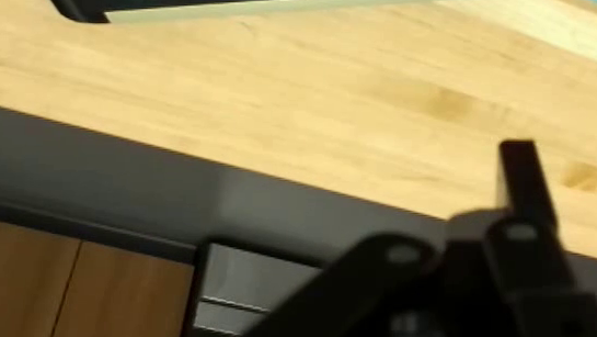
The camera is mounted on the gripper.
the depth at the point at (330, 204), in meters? 2.453 m
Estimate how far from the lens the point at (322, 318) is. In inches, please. 4.2 in
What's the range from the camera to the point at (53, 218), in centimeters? 270.5 cm
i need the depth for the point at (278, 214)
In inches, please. 100.0 in
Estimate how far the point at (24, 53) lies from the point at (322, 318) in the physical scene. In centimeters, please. 34.5 cm
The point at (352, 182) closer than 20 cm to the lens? no
